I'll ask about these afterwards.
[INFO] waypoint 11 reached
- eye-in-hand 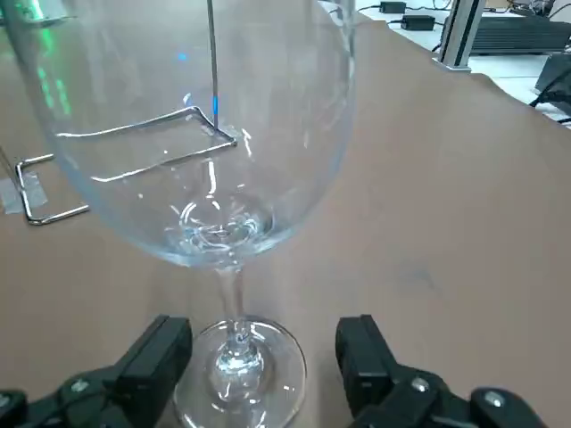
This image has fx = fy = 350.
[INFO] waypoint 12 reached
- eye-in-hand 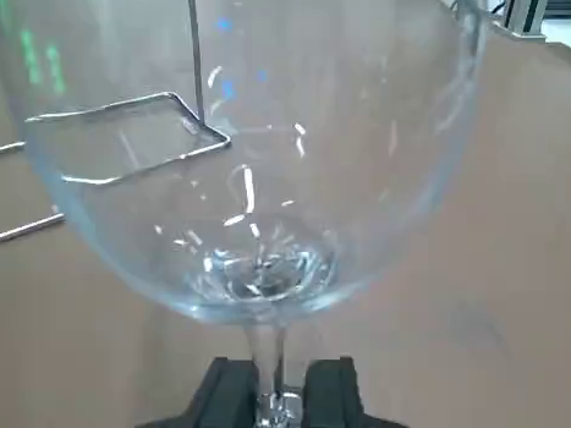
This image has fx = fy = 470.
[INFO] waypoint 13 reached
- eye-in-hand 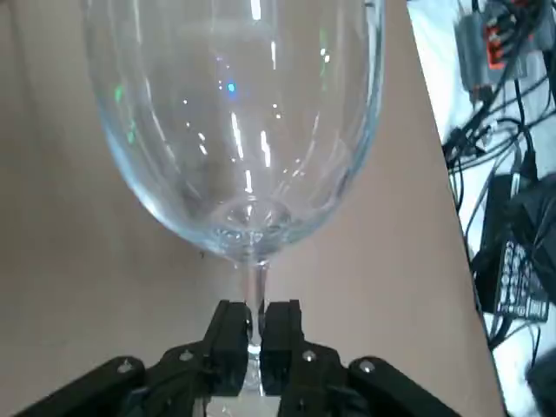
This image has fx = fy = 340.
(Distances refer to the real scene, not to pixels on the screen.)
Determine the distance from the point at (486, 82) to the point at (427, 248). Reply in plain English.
~23.6 cm

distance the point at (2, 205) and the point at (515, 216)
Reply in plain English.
Just about 59.5 cm.

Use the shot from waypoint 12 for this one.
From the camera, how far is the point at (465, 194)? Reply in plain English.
Around 31.7 cm.

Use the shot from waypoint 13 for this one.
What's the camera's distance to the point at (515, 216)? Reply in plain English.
Roughly 44.0 cm from the viewpoint.

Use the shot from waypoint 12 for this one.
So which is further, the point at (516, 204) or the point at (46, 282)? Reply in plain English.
Probably the point at (516, 204).

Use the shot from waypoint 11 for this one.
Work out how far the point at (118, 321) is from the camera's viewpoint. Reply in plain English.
I'd say 20.4 cm.

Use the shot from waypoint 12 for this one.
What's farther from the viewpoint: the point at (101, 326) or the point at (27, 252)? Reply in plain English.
Probably the point at (27, 252).

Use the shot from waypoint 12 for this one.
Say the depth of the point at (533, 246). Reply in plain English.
It's about 27.1 cm away.

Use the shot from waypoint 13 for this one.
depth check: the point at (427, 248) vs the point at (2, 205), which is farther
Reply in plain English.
The point at (427, 248), I'd say.

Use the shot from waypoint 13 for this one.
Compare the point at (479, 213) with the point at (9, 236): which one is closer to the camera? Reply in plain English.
The point at (9, 236) is closest.

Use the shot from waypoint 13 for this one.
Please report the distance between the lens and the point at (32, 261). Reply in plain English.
33.1 cm, roughly.

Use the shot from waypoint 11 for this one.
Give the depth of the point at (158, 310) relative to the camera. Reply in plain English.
The depth is 21.0 cm.

